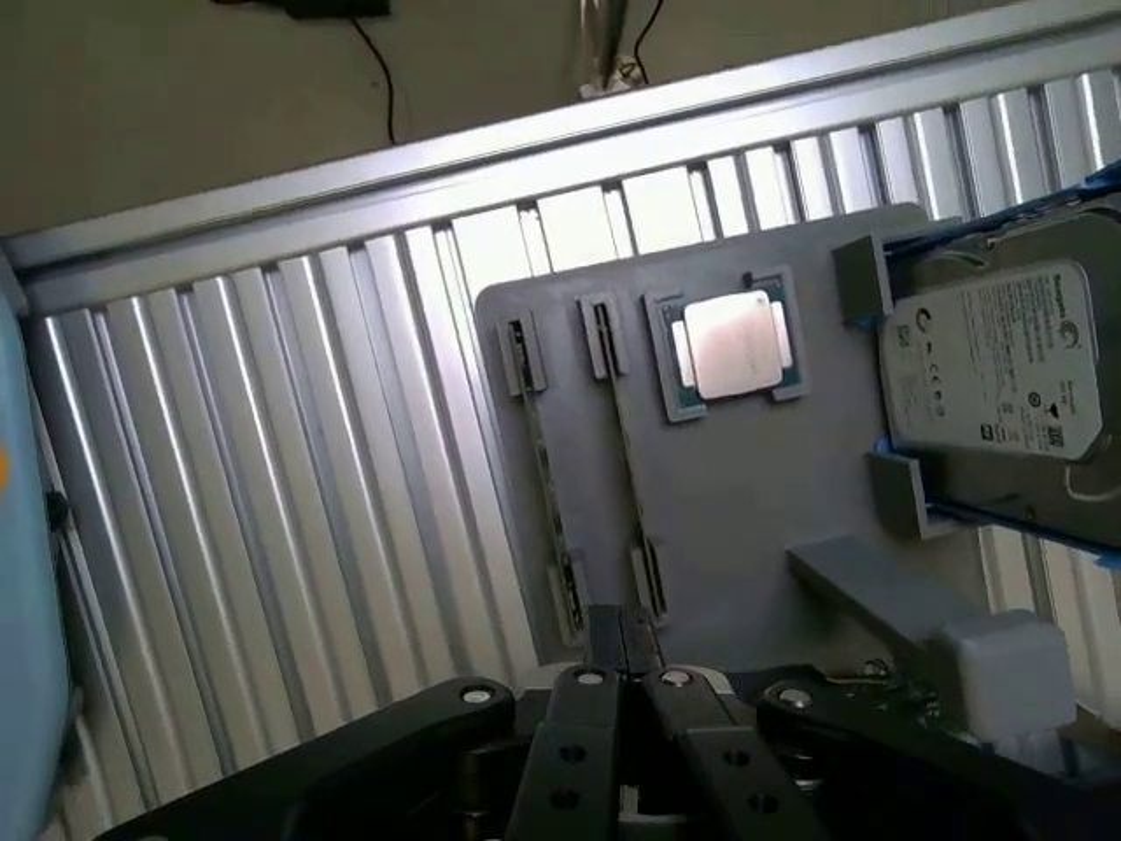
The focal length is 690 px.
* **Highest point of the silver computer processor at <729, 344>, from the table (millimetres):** 23
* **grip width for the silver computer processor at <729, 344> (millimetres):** 44
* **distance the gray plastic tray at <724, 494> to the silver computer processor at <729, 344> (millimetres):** 69
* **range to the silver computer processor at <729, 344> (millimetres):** 296
